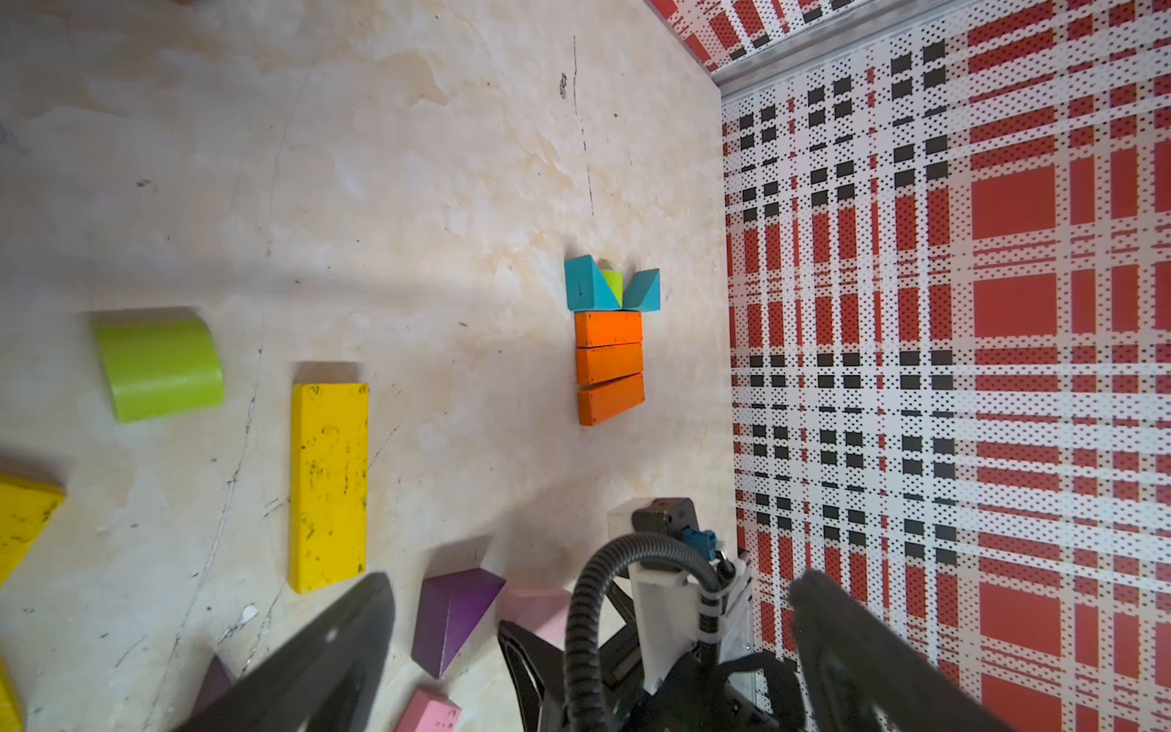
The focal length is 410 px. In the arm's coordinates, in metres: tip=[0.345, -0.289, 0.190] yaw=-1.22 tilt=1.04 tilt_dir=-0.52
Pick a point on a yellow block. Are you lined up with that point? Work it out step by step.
Yellow block: pixel (331, 407)
Spot straight below the gripper: (323, 506)
Offset right in the image: about 0.001 m
Offset up in the image: about 0.042 m
Image right, in the arm's axes = (cos(yaw), sin(yaw)) = (cos(-1.22), sin(-1.22)) = (0.344, -0.939)
Image up, in the arm's axes = (-sin(yaw), cos(yaw)) = (0.939, 0.344)
Move = offset right * image right + offset up * image up = 0.001 * (0.344, -0.939) + 0.042 * (0.939, 0.344) = (0.040, 0.014) m
New position = tip + move = (0.345, -0.289) + (0.040, 0.014) = (0.385, -0.275) m
Distance to move = sqrt(0.040^2 + 0.014^2) = 0.042 m
Lined up (within 0.02 m)? 0.042 >= 0.02, so no
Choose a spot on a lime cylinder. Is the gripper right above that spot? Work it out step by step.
Lime cylinder: pixel (160, 362)
Spot straight below the gripper: (323, 506)
Offset right in the image: about -0.058 m
Offset up in the image: about 0.057 m
Image right, in the arm's axes = (cos(yaw), sin(yaw)) = (cos(-1.22), sin(-1.22)) = (0.344, -0.939)
Image up, in the arm's axes = (-sin(yaw), cos(yaw)) = (0.939, 0.344)
Move = offset right * image right + offset up * image up = -0.058 * (0.344, -0.939) + 0.057 * (0.939, 0.344) = (0.034, 0.074) m
New position = tip + move = (0.345, -0.289) + (0.034, 0.074) = (0.379, -0.215) m
Distance to move = sqrt(0.034^2 + 0.074^2) = 0.081 m
Lined up (within 0.02 m)? 0.081 >= 0.02, so no
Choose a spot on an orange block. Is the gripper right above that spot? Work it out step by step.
Orange block: pixel (607, 400)
Spot straight below the gripper: (323, 506)
Offset right in the image: about 0.223 m
Offset up in the image: about 0.051 m
Image right, in the arm's axes = (cos(yaw), sin(yaw)) = (cos(-1.22), sin(-1.22)) = (0.344, -0.939)
Image up, in the arm's axes = (-sin(yaw), cos(yaw)) = (0.939, 0.344)
Move = offset right * image right + offset up * image up = 0.223 * (0.344, -0.939) + 0.051 * (0.939, 0.344) = (0.125, -0.192) m
New position = tip + move = (0.345, -0.289) + (0.125, -0.192) = (0.470, -0.481) m
Distance to move = sqrt(0.125^2 + (-0.192)^2) = 0.229 m
Lined up (within 0.02 m)? 0.229 >= 0.02, so no
